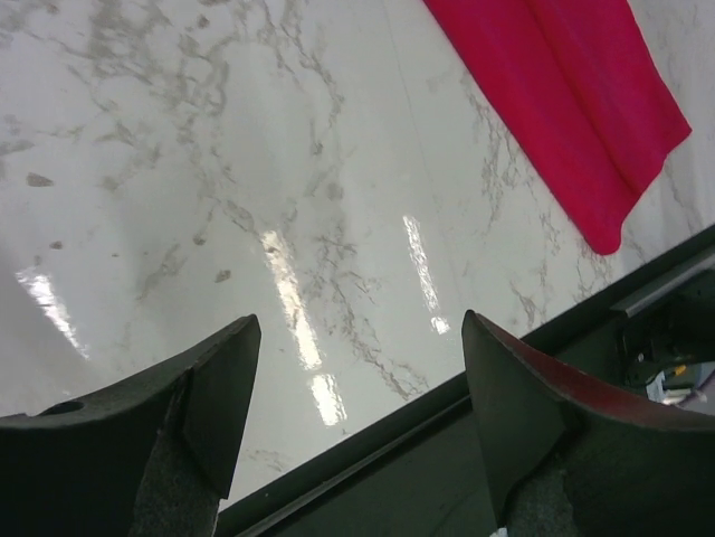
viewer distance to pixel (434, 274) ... 34.1 cm
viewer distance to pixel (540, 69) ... 37.6 cm
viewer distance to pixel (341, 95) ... 29.8 cm
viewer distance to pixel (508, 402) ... 10.2 cm
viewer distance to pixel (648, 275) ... 48.4 cm
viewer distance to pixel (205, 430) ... 9.9 cm
